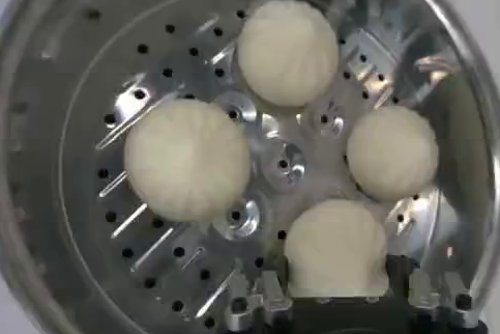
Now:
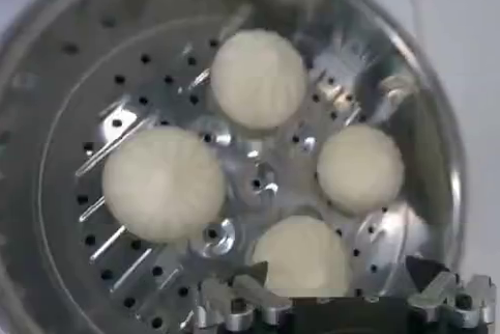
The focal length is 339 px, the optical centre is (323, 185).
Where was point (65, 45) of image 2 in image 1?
[89, 9]
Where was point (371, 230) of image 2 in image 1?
[400, 218]
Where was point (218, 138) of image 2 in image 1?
[244, 115]
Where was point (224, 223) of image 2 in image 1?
[248, 205]
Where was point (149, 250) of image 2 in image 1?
[171, 230]
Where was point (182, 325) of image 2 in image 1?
[202, 310]
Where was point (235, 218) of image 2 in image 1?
[260, 200]
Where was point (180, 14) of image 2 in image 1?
out of view
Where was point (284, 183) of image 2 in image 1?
[311, 165]
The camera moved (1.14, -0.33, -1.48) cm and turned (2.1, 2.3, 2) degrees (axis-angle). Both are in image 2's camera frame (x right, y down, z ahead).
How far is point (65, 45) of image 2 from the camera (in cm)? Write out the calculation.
In image 1: (89, 9)
Lens distortion: small
With the camera's turn undone = (89, 9) rotated by (-2.1, -2.3, -2) degrees = (67, 28)
Shift in y = 28 - 45 = -17 px
Pixels from centre = 28 - 185 = -157 px
Depth = (focal length * move down - pixels from centre * move ahead) / shift = (339 * (-0.33) - (-157) * (-1.48)) / (-17) = (-111.87 - 232.36) / (-17) = -344.23 / (-17) = 20.2 cm
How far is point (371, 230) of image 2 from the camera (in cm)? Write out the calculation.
In image 1: (400, 218)
Lens distortion: small
With the camera's turn undone = (400, 218) rotated by (-2.1, -2.3, -2) degrees = (387, 228)
Shift in x = 387 - 371 = 16 px
Pixels from centre = 387 - 323 = 64 px
Depth = (focal length * move right - pixels from centre * move ahead) / shift = (339 * 1.14 - 64 * (-1.48)) / 16 = (386.46 - (-94.72)) / 16 = 481.18 / 16 = 30.1 cm
